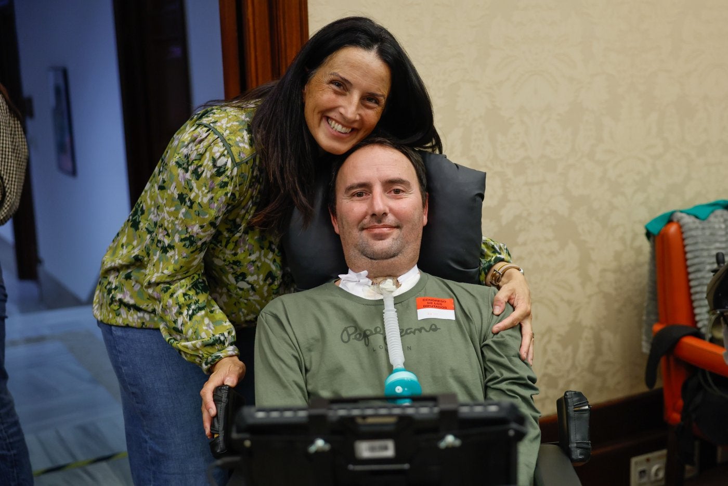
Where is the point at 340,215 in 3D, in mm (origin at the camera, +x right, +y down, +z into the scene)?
(-55, -64, 1678)

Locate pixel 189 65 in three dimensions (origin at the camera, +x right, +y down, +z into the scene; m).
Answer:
(-0.74, -0.75, 3.05)

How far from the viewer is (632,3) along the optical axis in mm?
2514

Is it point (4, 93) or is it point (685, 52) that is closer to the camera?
point (4, 93)

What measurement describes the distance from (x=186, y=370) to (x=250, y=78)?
0.83 metres

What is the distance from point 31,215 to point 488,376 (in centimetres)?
478

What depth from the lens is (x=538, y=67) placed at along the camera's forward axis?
239 cm

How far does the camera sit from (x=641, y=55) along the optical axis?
8.43 ft

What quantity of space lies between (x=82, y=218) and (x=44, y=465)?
275cm

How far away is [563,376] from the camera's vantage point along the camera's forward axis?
8.61ft

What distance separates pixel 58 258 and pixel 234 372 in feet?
15.4

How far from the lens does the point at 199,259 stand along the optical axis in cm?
155

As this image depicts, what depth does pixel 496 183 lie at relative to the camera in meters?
2.41

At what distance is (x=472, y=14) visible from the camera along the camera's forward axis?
2.26 m

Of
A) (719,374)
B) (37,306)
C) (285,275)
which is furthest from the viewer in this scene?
(37,306)

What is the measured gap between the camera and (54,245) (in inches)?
226

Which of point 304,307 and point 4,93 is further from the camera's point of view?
point 4,93

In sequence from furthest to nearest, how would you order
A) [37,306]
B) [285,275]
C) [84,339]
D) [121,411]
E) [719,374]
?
[37,306], [84,339], [121,411], [719,374], [285,275]

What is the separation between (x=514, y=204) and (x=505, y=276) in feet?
2.48

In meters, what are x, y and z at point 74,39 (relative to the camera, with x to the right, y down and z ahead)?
(-1.95, -1.37, 4.82)

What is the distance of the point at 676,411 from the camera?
236 centimetres

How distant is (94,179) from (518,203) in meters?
3.48

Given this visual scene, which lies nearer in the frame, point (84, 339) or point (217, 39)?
point (217, 39)
